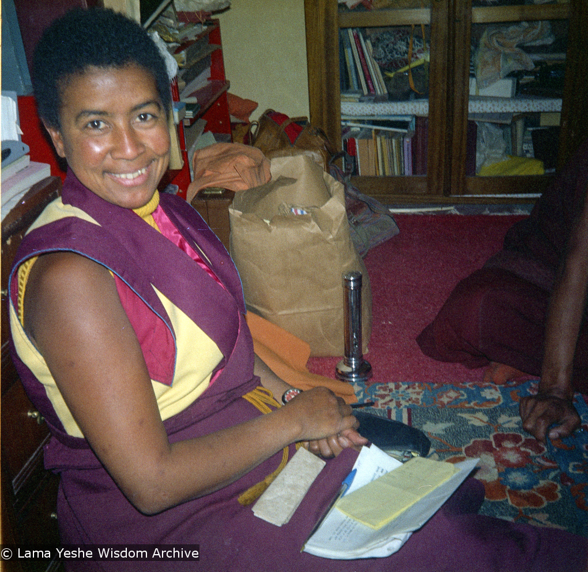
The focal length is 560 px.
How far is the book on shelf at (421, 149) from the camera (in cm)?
326.0
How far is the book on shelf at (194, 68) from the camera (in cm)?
278.9
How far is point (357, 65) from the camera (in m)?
3.176
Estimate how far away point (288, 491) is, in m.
0.932
